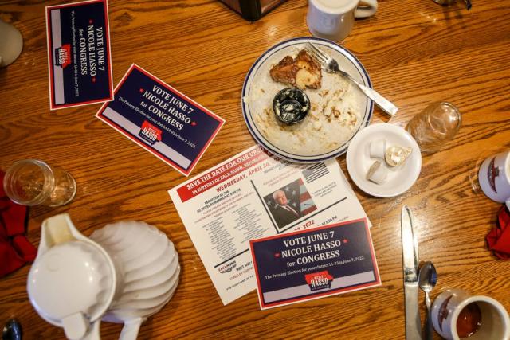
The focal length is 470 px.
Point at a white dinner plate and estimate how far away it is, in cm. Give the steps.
Location: (280, 53)
Edges: (247, 123), (360, 64)
Size in pixels = √((360 − 247)² + (123 − 64)²) = 127 px
Actual size ≈ 21.8 cm
Distance = focal length × actual size / size in pixels = 470 × 21.8 / 127 = 80.7 cm
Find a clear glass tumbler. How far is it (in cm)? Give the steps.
Location: (435, 126)
Edges: (416, 141), (457, 108)
Size in pixels = √((457 − 416)² + (141 − 108)²) = 53 px
Actual size ≈ 8.8 cm
Distance = focal length × actual size / size in pixels = 470 × 8.8 / 53 = 78.0 cm
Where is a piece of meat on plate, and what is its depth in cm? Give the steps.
Location: (298, 71)
Edges: (271, 68), (321, 73)
Size in pixels = √((321 − 271)² + (73 − 68)²) = 50 px
Actual size ≈ 8.6 cm
Distance = focal length × actual size / size in pixels = 470 × 8.6 / 50 = 80.8 cm
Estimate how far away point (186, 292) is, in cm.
77.3
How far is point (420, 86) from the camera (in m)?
0.810
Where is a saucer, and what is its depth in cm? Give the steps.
Location: (394, 173)
Edges: (354, 137), (413, 183)
Size in pixels = √((413 − 354)² + (183 − 137)²) = 75 px
Actual size ≈ 12.3 cm
Distance = focal length × actual size / size in pixels = 470 × 12.3 / 75 = 77.1 cm
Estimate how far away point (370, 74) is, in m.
0.813
